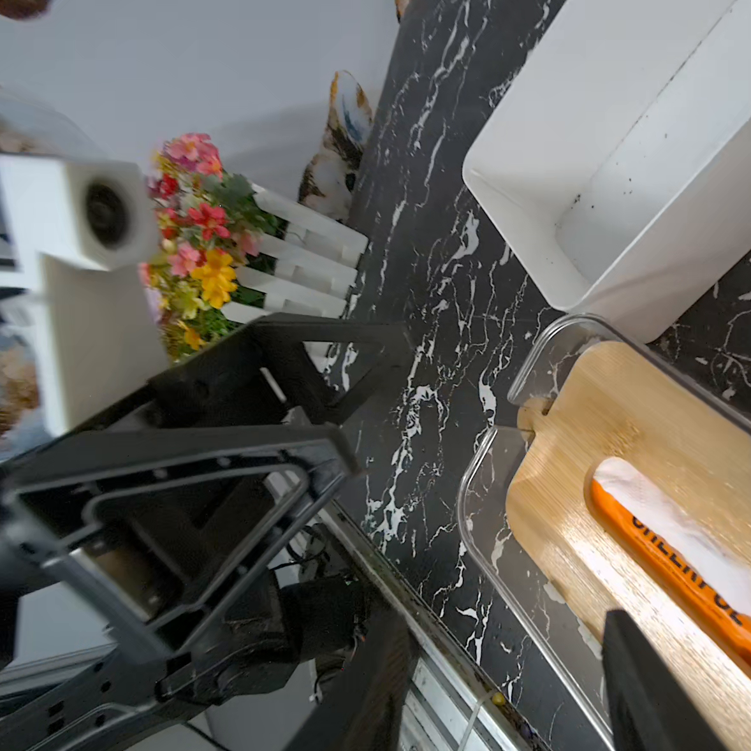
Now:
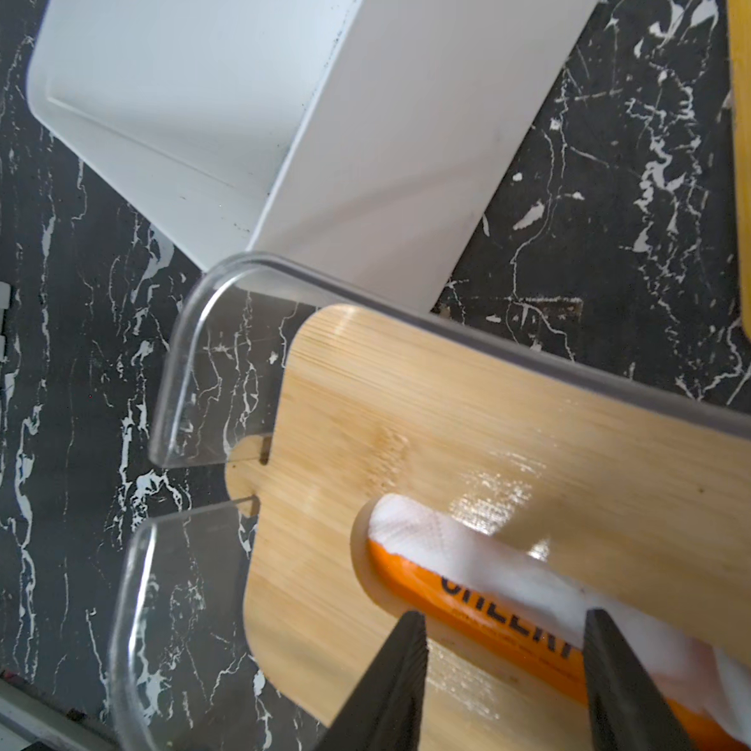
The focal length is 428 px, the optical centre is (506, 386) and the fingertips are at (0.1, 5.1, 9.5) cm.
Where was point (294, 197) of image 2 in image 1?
[612, 277]
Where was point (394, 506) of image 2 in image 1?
[615, 465]
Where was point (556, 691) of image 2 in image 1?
[690, 604]
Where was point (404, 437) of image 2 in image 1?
[638, 429]
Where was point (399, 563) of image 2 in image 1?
[608, 498]
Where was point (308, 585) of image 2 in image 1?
[552, 490]
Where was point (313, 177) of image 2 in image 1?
[633, 262]
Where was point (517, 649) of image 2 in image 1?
[669, 573]
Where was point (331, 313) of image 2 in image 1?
[613, 346]
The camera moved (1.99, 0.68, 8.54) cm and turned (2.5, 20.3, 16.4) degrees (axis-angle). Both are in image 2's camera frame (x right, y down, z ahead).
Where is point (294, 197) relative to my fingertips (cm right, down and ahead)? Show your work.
In image 1: (612, 277)
Lens distortion: small
Corrected for the turn = (612, 277) rotated by (-2.5, -20.3, -16.4) degrees = (428, 294)
Shift in x = 428 - 294 = 134 px
Pixels from centre = 428 - 506 = -78 px
Depth = (focal length * move right - pixels from centre * move ahead) / shift = (428 * 1.99 - (-78) * 8.54) / 134 = (851.72 - (-666.12)) / 134 = 1517.84 / 134 = 11.3 cm
Right of the camera ≈ -5.6 cm
Down from the camera ≈ -4.7 cm
Offset = (right, down, depth) - fingertips = (-5.6, -4.7, 11.3) - (0.1, 5.1, 9.5) = (-5.7, -9.8, 1.8) cm
Is that point where the fingertips would close? no
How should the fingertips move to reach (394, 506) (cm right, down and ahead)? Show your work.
In image 1: (615, 465)
Lens distortion: small
Corrected for the turn = (615, 465) rotated by (-2.5, -20.3, -16.4) degrees = (483, 470)
Shift in x = 483 - 394 = 89 px
Pixels from centre = 483 - 506 = -23 px
Depth = (focal length * move right - pixels from centre * move ahead) / shift = (428 * 1.99 - (-23) * 8.54) / 89 = (851.72 - (-196.42)) / 89 = 1048.14 / 89 = 11.8 cm
Right of the camera ≈ -3.1 cm
Down from the camera ≈ 3.1 cm
Offset = (right, down, depth) - fingertips = (-3.1, 3.1, 11.8) - (0.1, 5.1, 9.5) = (-3.2, -2.0, 2.3) cm
Is that point where the fingertips would close? no
